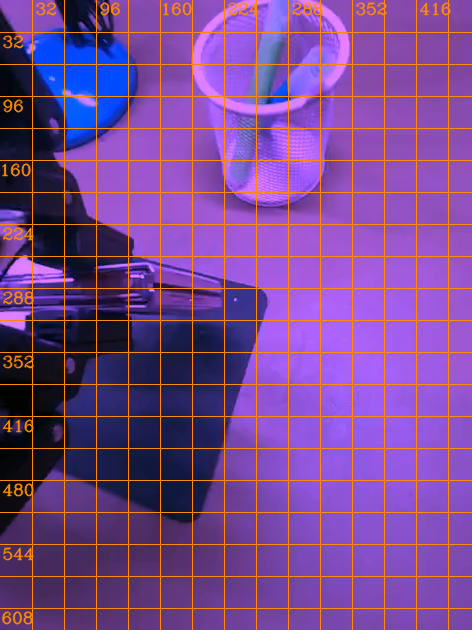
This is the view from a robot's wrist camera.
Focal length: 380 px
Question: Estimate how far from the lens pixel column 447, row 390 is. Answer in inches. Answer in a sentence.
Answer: Its depth is about 9.5 inches.

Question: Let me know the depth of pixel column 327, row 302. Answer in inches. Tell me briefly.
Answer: 10.6 inches.

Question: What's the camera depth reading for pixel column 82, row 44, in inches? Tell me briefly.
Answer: Estimated at 13.4 inches.

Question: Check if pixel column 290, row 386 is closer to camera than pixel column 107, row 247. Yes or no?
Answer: No.

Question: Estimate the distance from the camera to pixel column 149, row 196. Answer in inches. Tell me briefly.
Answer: About 12.4 inches from the camera.

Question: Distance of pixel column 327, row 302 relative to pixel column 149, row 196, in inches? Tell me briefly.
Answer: approx 6.7 inches

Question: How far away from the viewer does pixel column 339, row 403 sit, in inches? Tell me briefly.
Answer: Depth: 9.7 inches.

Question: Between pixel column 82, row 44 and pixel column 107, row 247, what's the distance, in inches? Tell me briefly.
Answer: Looks like 12.7 inches.

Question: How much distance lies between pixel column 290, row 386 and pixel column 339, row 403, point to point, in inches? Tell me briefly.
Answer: 1.3 inches or so.

